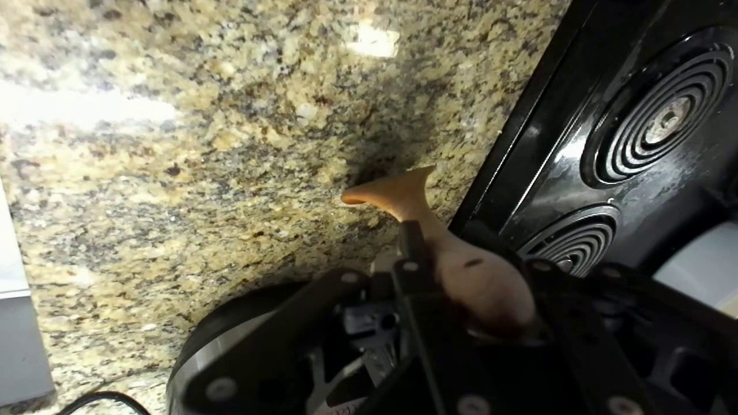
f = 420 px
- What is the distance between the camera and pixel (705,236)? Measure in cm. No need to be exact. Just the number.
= 71
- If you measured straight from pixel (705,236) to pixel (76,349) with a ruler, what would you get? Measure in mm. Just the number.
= 895
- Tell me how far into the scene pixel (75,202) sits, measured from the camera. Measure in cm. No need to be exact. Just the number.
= 29
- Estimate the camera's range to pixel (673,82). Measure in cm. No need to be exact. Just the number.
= 38
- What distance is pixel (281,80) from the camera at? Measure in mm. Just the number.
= 290
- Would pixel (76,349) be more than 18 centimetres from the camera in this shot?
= yes
